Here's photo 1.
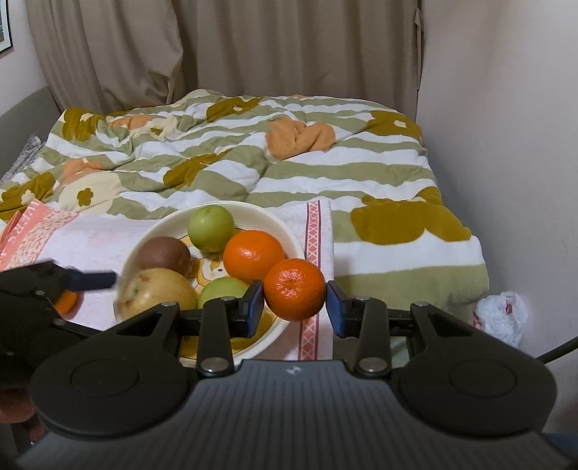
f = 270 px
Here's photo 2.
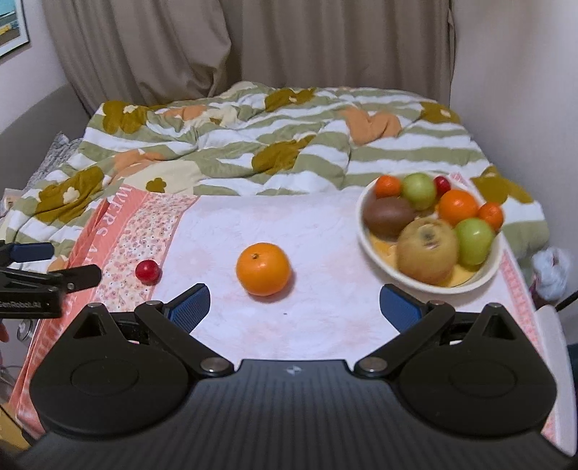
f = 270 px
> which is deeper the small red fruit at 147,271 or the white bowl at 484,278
The small red fruit.
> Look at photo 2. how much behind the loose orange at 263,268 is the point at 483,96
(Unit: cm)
56.1 cm.
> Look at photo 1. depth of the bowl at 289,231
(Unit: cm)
27.6 cm.
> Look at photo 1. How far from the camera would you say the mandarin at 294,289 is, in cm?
12.9 cm.
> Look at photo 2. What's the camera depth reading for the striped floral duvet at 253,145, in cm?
83.8 cm.
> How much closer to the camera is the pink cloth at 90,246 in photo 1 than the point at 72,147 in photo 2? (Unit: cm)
68.5 cm.
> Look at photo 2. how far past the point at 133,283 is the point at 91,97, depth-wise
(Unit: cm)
85.0 cm.
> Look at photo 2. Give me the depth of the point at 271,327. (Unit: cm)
26.6 cm.
